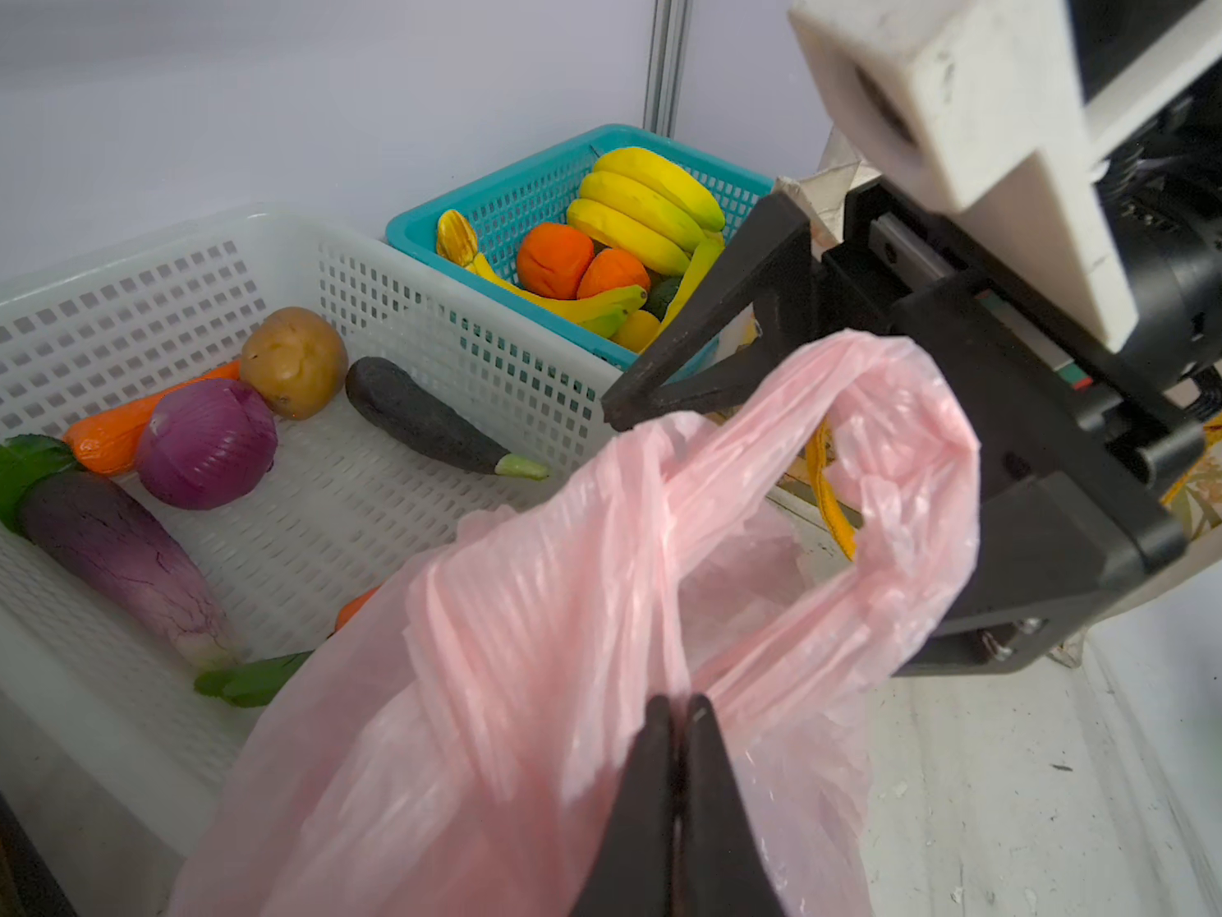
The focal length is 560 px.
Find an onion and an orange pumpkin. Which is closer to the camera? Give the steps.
Onion: pixel (207, 446), depth ~ 31.5 cm
Orange pumpkin: pixel (558, 251), depth ~ 51.5 cm
Comparison: 31.5 < 51.5
Closer: onion
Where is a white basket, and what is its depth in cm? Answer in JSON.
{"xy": [86, 336], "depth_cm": 33.7}
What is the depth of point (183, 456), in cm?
31.0
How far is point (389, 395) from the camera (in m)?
0.385
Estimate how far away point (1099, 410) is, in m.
0.107
